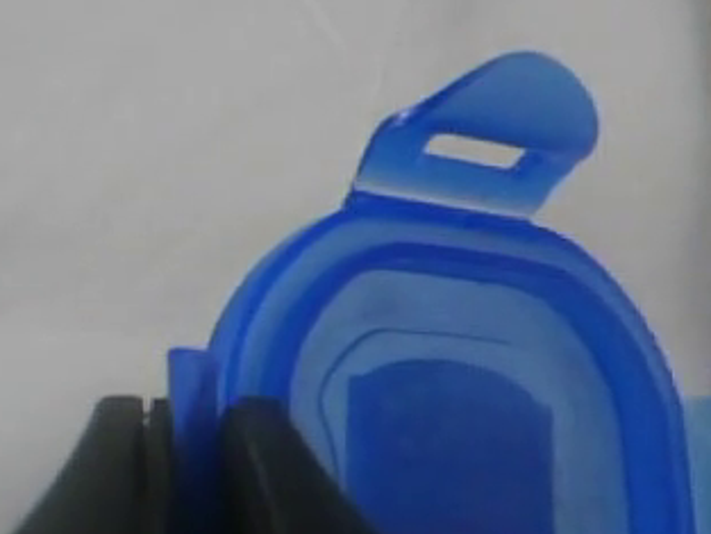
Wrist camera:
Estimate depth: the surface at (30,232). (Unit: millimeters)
508
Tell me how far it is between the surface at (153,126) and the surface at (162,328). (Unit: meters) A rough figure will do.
0.10
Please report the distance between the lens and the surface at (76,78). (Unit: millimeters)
526
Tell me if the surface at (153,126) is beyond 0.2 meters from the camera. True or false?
true
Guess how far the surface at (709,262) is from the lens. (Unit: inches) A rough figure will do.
22
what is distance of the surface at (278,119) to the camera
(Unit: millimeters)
537
